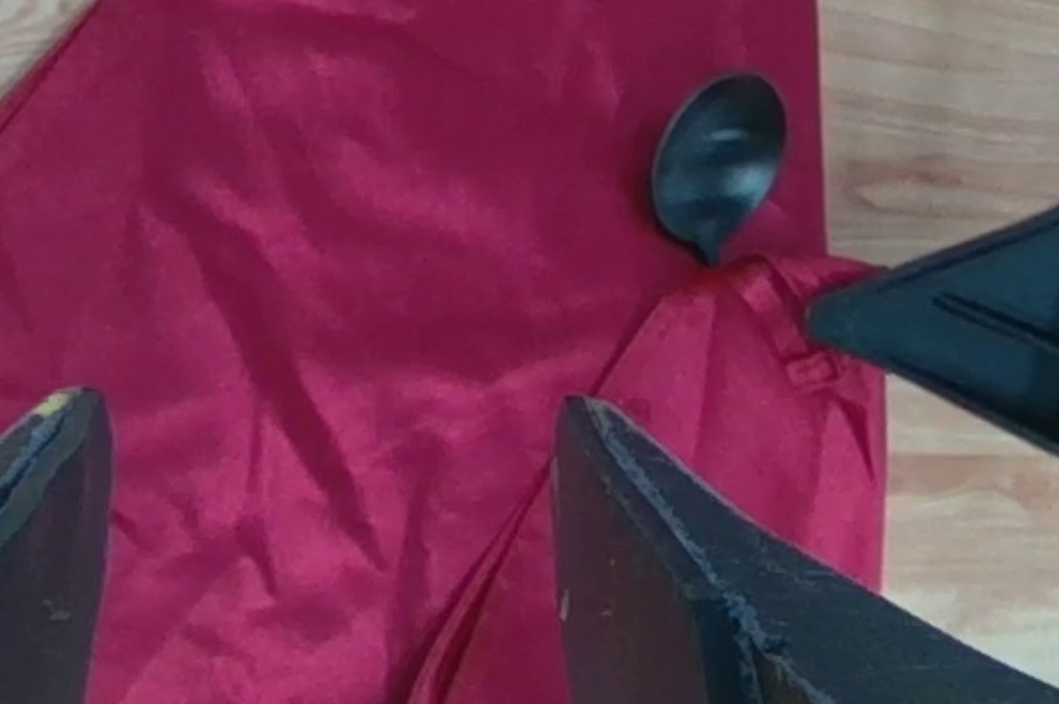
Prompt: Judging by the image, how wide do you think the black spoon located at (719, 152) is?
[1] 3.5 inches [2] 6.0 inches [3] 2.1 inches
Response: 3

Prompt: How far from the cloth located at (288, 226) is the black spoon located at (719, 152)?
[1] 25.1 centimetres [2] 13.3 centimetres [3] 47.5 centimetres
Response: 2

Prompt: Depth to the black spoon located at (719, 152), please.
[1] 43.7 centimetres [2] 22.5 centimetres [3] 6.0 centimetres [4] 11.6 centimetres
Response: 1

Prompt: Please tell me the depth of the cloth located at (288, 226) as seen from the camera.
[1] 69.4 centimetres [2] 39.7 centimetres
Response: 2

